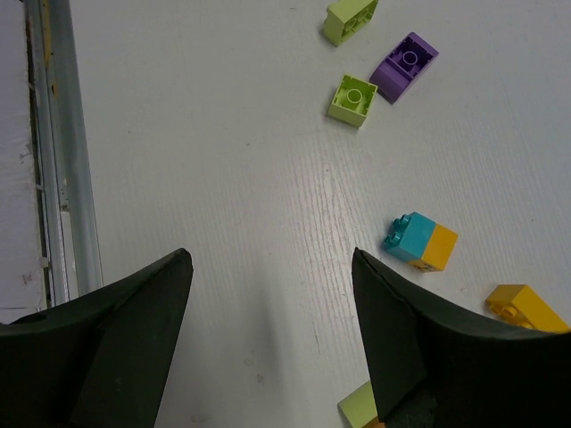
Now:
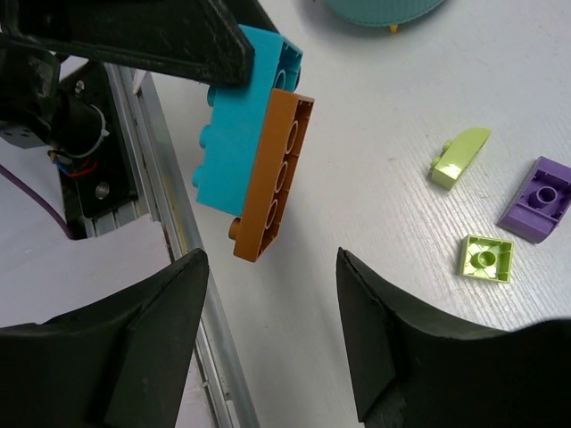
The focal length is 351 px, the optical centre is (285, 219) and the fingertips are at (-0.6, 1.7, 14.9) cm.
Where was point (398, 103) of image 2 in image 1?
out of view
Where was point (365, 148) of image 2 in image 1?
out of view
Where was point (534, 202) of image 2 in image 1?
[400, 62]
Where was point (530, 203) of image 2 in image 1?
[397, 62]
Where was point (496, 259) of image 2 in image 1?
[361, 98]
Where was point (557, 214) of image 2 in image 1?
[414, 74]
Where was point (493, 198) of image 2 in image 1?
[370, 62]
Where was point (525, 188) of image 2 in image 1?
[395, 49]
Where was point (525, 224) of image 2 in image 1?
[390, 78]
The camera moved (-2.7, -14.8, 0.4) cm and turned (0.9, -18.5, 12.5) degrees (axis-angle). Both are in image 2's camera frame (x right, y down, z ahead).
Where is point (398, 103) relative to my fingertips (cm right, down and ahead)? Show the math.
Match in image 1: out of view, so can't triangulate
Estimated depth ≈ 32.2 cm
Right of the camera = (x - centre x) * depth / focal length = (398 - 285) * 32.2 / 351 = 10.4 cm
Down from the camera = (y - centre y) * depth / focal length = (103 - 219) * 32.2 / 351 = -10.6 cm
Offset = (right, down, depth) - fingertips = (10.4, -10.6, 32.2) - (-0.6, 1.7, 14.9) = (11.0, -12.3, 17.3) cm
If I closed now, would that point be between the fingertips? no
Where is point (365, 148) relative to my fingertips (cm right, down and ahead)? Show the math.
Match in image 1: out of view, so can't triangulate
Estimated depth ≈ 32.4 cm
Right of the camera = (x - centre x) * depth / focal length = (365 - 285) * 32.4 / 351 = 7.4 cm
Down from the camera = (y - centre y) * depth / focal length = (148 - 219) * 32.4 / 351 = -6.6 cm
Offset = (right, down, depth) - fingertips = (7.4, -6.6, 32.4) - (-0.6, 1.7, 14.9) = (8.0, -8.3, 17.5) cm
If I closed now, would that point be between the fingertips? no
